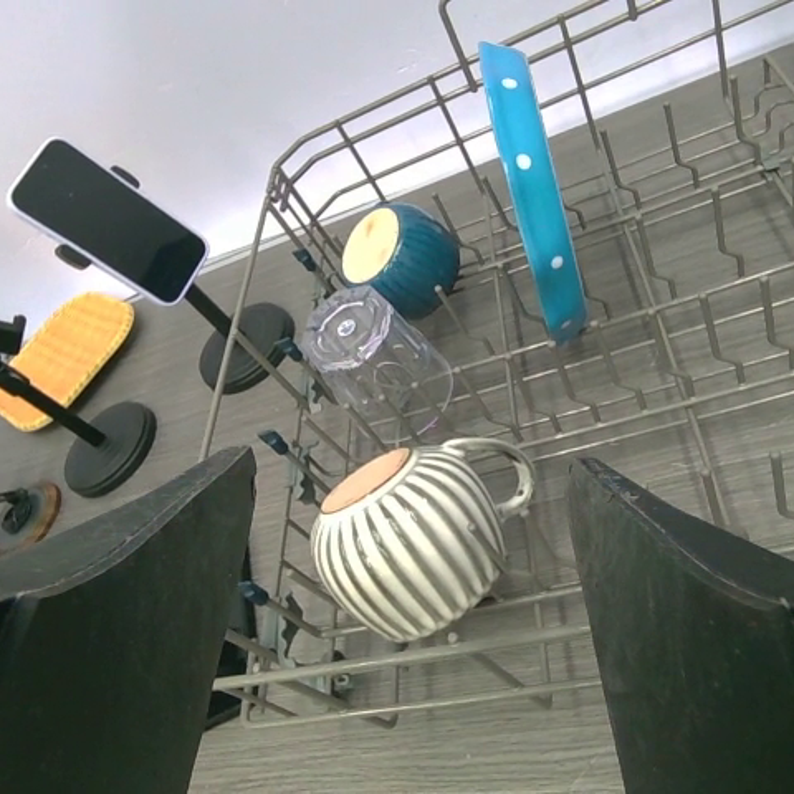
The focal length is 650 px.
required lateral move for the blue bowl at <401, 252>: left
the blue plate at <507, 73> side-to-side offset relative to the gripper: right 4.9 centimeters
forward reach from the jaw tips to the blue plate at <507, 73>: 27.4 centimeters
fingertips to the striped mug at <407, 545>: 16.3 centimeters
